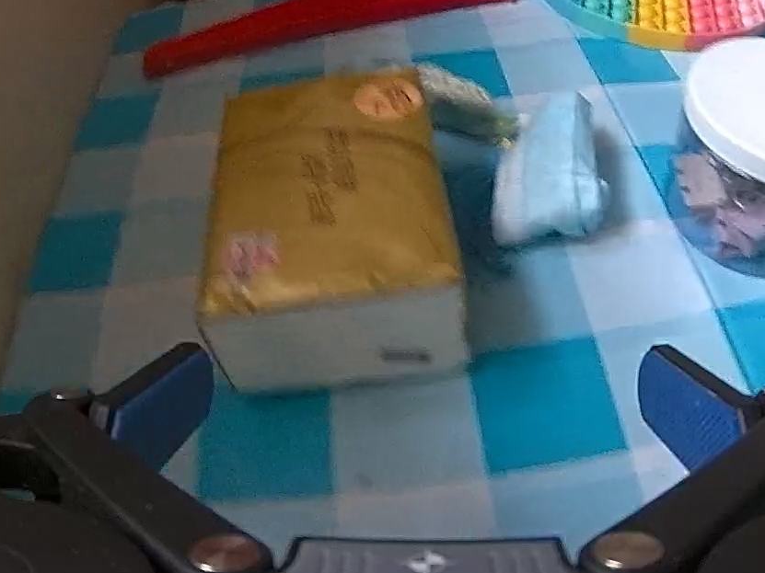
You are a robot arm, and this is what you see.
- Suppose a coordinate system puts the gold tissue pack at a higher x than the blue folded sock @ [549, 175]. Toward which image side, right or left, does x increase? Format: JSON
- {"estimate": "left"}
- If a caption for this image read 'the blue folded sock @ [549, 175] is on the right, the gold tissue pack is on the left', would the caption contain an error? Format: JSON
- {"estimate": "no"}
- Should a centred tool travel away from or towards the right side of the frame to grab the checked cloth @ [526, 400]? Format: JSON
- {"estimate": "towards"}
- The checked cloth @ [526, 400] would end up on which side, left or right, if the picture were turned through 360°? Format: JSON
- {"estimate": "right"}
